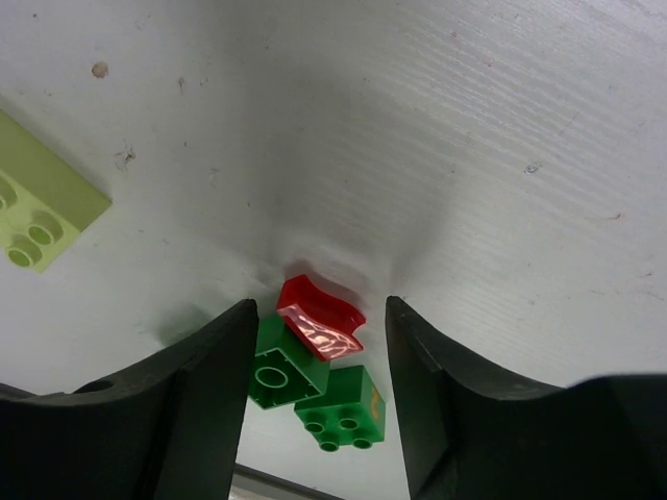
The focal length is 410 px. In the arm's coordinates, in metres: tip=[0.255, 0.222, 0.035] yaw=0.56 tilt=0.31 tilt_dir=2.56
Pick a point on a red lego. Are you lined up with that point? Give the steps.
Red lego: pixel (325, 322)
Going straight down, the gripper lands at: (321, 305)
Offset right in the picture ≈ 0.002 m
Offset up in the picture ≈ -0.005 m
Picture right, in the arm's axes = (cos(yaw), sin(yaw)) = (cos(0.56), sin(0.56)) = (0.847, 0.531)
Picture up, in the arm's axes = (-sin(yaw), cos(yaw)) = (-0.531, 0.847)
Move = offset right × picture right + offset up × picture up = 0.002 × (0.847, 0.531) + (-0.005) × (-0.531, 0.847) = (0.004, -0.003) m
Goal = tip + move = (0.255, 0.222) + (0.004, -0.003) = (0.259, 0.219) m
Length of the move = √(0.004² + (-0.003)²) = 0.005 m
Lined up (within 0.02 m)? 0.005 < 0.02, so yes
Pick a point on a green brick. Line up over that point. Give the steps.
Green brick: pixel (49, 203)
Going straight down, the gripper lands at: (321, 305)
Offset right in the picture ≈ -0.084 m
Offset up in the picture ≈ 0.042 m
Picture right, in the arm's axes = (cos(yaw), sin(yaw)) = (cos(0.56), sin(0.56)) = (0.847, 0.531)
Picture up, in the arm's axes = (-sin(yaw), cos(yaw)) = (-0.531, 0.847)
Move = offset right × picture right + offset up × picture up = -0.084 × (0.847, 0.531) + 0.042 × (-0.531, 0.847) = (-0.093, -0.009) m
Goal = tip + move = (0.255, 0.222) + (-0.093, -0.009) = (0.162, 0.213) m
Length of the move = √((-0.093)² + (-0.009)²) = 0.093 m
Already lined up (within 0.02 m)? 0.093 ≥ 0.02, so no
